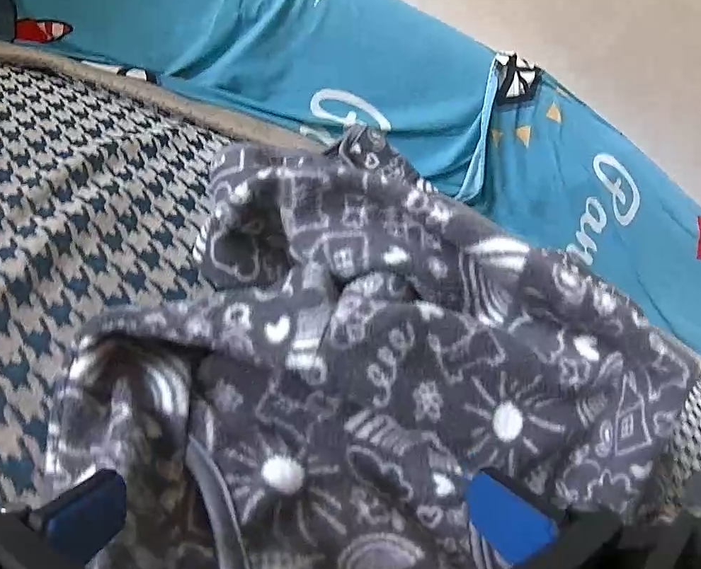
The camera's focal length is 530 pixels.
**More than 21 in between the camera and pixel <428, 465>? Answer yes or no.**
No

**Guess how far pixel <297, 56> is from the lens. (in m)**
Roughly 0.460 m

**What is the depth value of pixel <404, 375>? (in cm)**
Roughly 21.1 cm

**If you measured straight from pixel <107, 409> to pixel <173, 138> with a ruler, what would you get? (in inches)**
Roughly 10.7 in

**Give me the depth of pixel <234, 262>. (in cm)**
Roughly 26.7 cm

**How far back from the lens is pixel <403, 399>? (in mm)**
Roughly 210 mm

